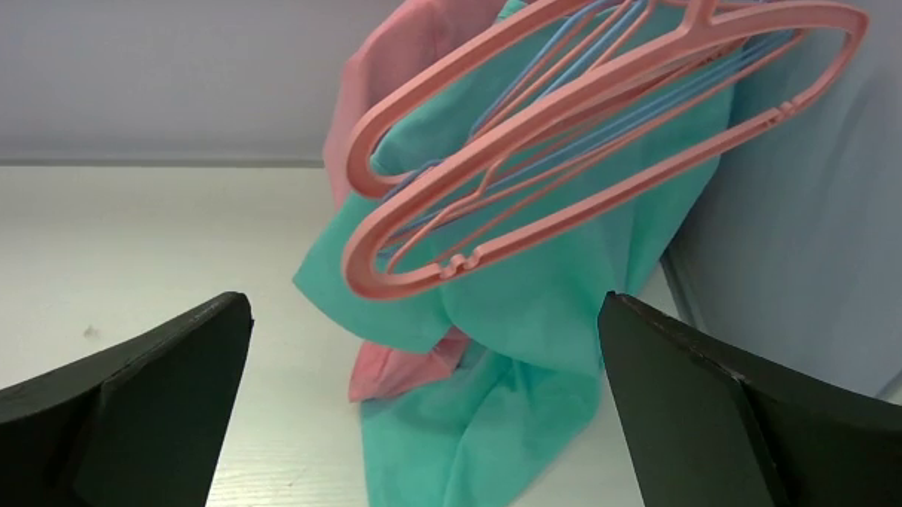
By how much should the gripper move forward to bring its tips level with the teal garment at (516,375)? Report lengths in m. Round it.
0.17 m
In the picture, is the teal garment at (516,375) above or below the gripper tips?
below
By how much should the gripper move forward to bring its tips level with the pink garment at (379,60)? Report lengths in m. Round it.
0.24 m
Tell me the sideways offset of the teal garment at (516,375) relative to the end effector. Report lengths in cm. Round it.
right: 9 cm
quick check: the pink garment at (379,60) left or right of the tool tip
left
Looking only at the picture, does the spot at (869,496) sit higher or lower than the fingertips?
lower
